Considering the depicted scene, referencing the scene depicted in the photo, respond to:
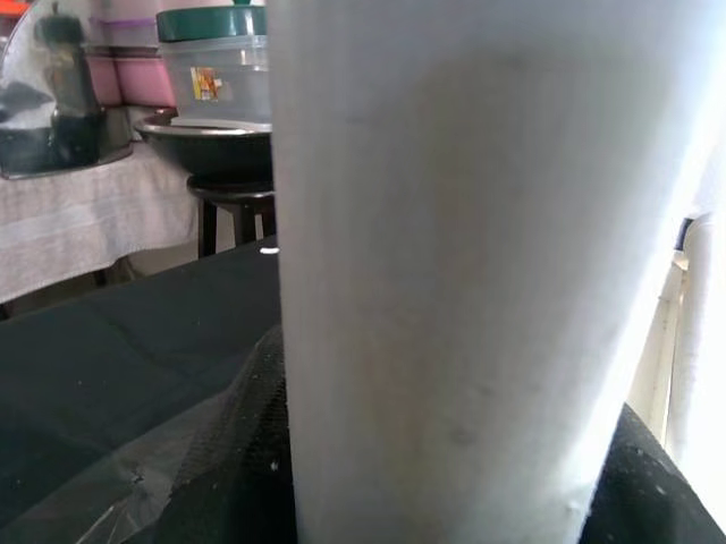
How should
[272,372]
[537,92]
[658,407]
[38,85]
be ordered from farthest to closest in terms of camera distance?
[38,85] → [658,407] → [272,372] → [537,92]

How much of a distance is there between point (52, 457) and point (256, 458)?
0.259 m

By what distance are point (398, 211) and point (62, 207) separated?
3.324 feet

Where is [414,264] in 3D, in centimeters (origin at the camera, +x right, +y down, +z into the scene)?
(0.5, 0.0, 5.2)

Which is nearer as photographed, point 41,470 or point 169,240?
point 41,470

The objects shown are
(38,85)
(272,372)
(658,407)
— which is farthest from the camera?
(38,85)

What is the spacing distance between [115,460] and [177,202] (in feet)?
2.914

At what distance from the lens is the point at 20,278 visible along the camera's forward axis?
2.744ft

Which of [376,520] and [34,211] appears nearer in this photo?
[376,520]

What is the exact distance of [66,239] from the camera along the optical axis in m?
0.882

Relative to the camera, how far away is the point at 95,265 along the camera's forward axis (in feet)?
3.063

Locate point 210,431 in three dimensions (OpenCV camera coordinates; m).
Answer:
(-0.022, 0.023, 0.064)

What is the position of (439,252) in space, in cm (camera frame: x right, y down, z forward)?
(0.8, -0.2, 5.1)

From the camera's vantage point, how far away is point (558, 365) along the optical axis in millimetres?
56

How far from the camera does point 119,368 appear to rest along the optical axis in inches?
12.68

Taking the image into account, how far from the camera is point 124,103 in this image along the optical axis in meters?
0.980

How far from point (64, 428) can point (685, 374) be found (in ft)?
1.135

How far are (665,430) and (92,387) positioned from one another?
33.3cm

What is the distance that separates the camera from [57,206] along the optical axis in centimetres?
86.0

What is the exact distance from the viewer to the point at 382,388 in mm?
58

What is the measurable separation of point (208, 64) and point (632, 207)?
83.2cm

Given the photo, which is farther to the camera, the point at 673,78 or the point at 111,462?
the point at 111,462

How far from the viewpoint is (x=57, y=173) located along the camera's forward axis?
0.851m
